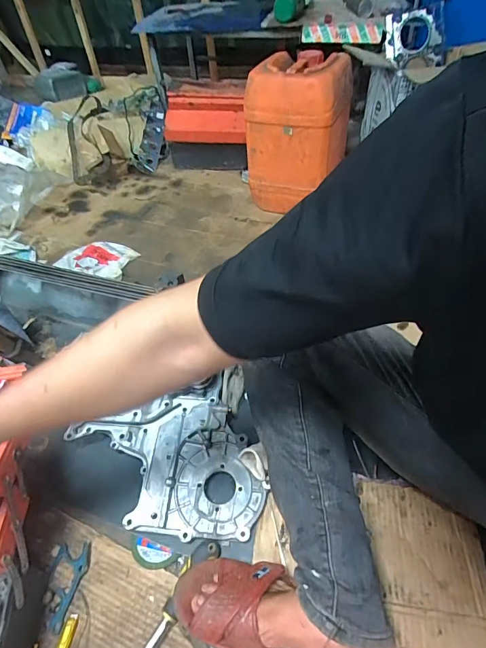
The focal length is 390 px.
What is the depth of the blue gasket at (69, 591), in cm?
58.0
